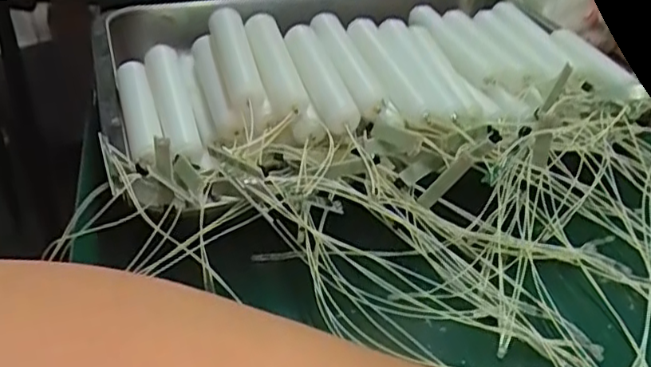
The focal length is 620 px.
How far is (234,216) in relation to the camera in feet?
0.990

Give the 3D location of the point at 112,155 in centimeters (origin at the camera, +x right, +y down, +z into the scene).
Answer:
(-10.7, -1.4, 31.2)

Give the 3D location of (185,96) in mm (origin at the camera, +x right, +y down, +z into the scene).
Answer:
(-91, -56, 406)

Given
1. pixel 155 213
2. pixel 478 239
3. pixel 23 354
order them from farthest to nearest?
1. pixel 478 239
2. pixel 155 213
3. pixel 23 354

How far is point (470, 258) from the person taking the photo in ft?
1.090

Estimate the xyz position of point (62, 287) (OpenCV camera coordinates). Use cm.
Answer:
(-9.0, 3.6, 21.4)

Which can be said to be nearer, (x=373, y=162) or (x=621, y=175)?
(x=373, y=162)

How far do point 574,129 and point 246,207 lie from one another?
0.199 meters

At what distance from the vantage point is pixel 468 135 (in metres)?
0.337

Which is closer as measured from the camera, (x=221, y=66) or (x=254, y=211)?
(x=254, y=211)

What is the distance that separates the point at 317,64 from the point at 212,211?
0.111 meters

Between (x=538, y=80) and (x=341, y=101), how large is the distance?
145 mm

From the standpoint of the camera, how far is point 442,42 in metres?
0.437

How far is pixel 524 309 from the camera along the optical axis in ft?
0.980

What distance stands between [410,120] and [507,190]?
2.54 inches

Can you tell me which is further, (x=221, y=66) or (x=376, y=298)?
(x=221, y=66)

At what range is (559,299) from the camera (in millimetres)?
314

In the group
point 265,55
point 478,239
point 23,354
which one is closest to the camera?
point 23,354

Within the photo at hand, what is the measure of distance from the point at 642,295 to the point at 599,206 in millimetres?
59

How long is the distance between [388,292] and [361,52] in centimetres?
14.9

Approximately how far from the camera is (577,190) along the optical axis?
352 mm

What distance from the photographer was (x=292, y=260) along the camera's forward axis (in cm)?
34.0

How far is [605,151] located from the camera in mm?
353
